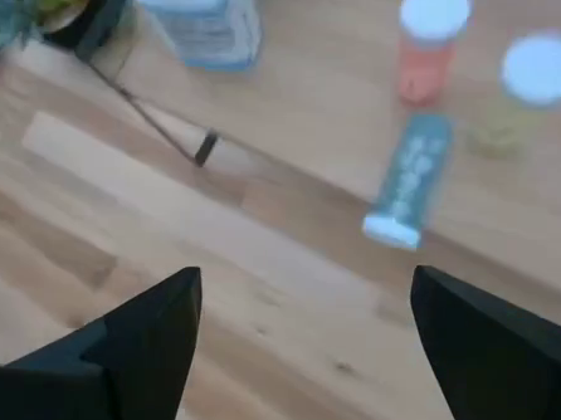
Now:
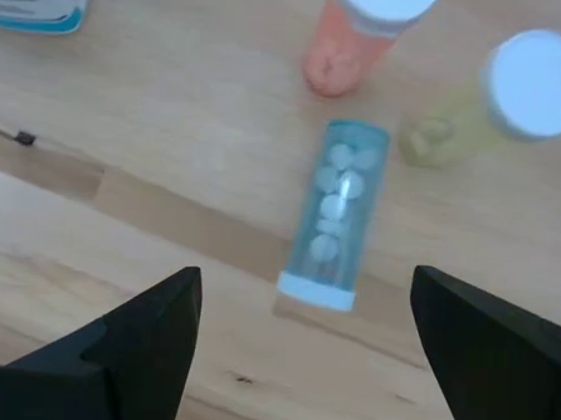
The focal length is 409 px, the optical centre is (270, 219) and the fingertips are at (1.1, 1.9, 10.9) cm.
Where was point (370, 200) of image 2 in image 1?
[437, 177]
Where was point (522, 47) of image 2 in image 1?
[528, 46]
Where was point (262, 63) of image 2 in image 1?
[367, 87]
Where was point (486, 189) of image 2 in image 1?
[551, 175]
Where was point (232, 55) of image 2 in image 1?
[347, 83]
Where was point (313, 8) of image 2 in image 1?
[394, 39]
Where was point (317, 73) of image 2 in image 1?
[405, 90]
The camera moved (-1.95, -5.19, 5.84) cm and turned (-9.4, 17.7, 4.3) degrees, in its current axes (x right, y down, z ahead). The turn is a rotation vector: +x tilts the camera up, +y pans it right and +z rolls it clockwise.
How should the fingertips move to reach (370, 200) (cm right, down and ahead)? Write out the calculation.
In image 1: (437, 177)
Lens distortion: small
Corrected for the turn = (437, 177) rotated by (9.4, -17.7, -4.3) degrees = (299, 105)
Disparity in y = 105 - 200 = -95 px
Pixels from centre = 105 - 219 = -114 px
Depth = (focal length * move down - pixels from centre * move ahead) / disparity = (409 * (-5.19) - (-114) * 5.84) / (-95) = (-2122.71 - (-665.76)) / (-95) = -1456.95 / (-95) = 15.3 cm
Right of the camera = (x - centre x) * depth / focal length = (370 - 270) * 15.3 / 409 = 3.7 cm
Down from the camera = (y - centre y) * depth / focal length = (200 - 219) * 15.3 / 409 = -0.7 cm
From the fingertips = (right, down, depth) - fingertips = (3.7, -0.7, 15.3) - (1.1, 1.9, 10.9) = (2.6, -2.6, 4.4) cm
Between the fingers? no
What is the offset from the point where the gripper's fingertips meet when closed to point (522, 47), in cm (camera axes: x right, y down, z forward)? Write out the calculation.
In image 1: (528, 46)
Lens distortion: small
Corrected for the turn = (528, 46) rotated by (9.4, -17.7, -4.3) degrees = (375, -25)
Disparity in x = 375 - 522 = -147 px
Pixels from centre = 375 - 270 = 105 px
Depth = (focal length * move right - pixels from centre * move ahead) / disparity = (409 * (-1.95) - 105 * 5.84) / (-147) = (-797.55 - 613.2) / (-147) = -1410.75 / (-147) = 9.6 cm
Right of the camera = (x - centre x) * depth / focal length = (522 - 270) * 9.6 / 409 = 5.9 cm
Down from the camera = (y - centre y) * depth / focal length = (47 - 219) * 9.6 / 409 = -4.0 cm
From the fingertips = (right, down, depth) - fingertips = (5.9, -4.0, 9.6) - (1.1, 1.9, 10.9) = (4.8, -5.9, -1.3) cm
Between the fingers? no
